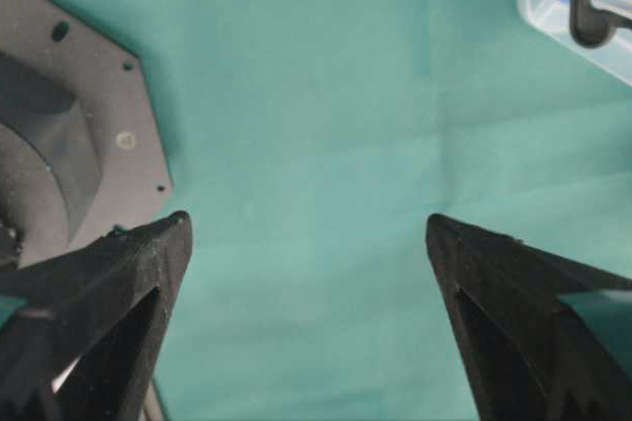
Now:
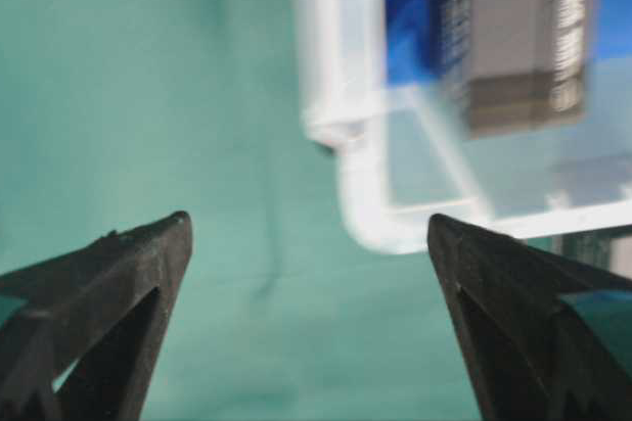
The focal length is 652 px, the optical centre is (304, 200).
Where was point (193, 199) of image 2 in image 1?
[377, 126]
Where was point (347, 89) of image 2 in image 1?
out of view
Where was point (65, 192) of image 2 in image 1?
[255, 121]
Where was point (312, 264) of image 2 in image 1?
[481, 190]
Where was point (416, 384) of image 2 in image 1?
hidden
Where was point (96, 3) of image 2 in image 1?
out of view
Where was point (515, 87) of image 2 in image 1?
out of view
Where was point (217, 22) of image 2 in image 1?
out of view
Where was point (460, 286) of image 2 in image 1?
on the gripper
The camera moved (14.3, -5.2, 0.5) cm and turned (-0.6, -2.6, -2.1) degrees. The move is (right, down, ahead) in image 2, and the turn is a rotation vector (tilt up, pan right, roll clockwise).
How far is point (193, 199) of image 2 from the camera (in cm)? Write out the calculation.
Match in image 1: (377, 126)
Lens distortion: small
Without the rotation = (377, 126) rotated by (0.6, 2.6, 2.1) degrees = (410, 122)
Parallax in x = 410 − 193 = 217 px
Pixels from centre = 410 − 304 = 106 px
Depth = (focal length × move right − pixels from centre × move ahead) / parallax = (652 × 14.3 − 106 × 0.5) / 217 = (9323.6 − 53) / 217 = 9270.6 / 217 = 42.7 cm
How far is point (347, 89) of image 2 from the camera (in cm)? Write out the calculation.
Match in image 1: out of view, so can't triangulate
Depth ≈ 22.6 cm
